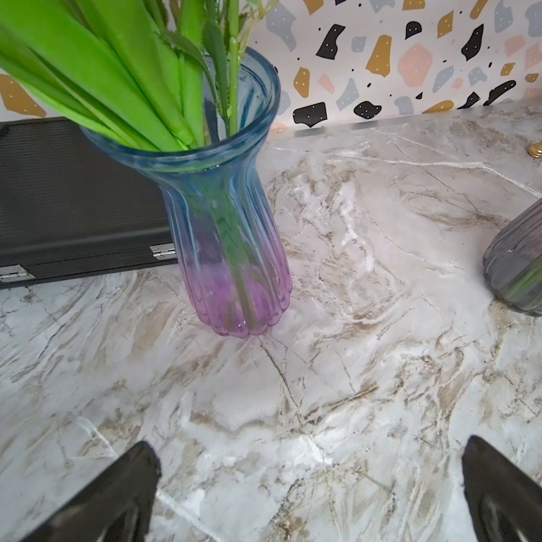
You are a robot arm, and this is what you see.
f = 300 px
What left/right and up/down correction puts the black case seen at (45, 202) dead ahead of the jaws, in centimeters? Return JSON. Positive means right and down.

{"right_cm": -27.8, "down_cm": -1.5}

Is the black case beyond where the jaws end up after a 12 centimetres advance along their pointing direction? Return JSON.

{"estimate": true}

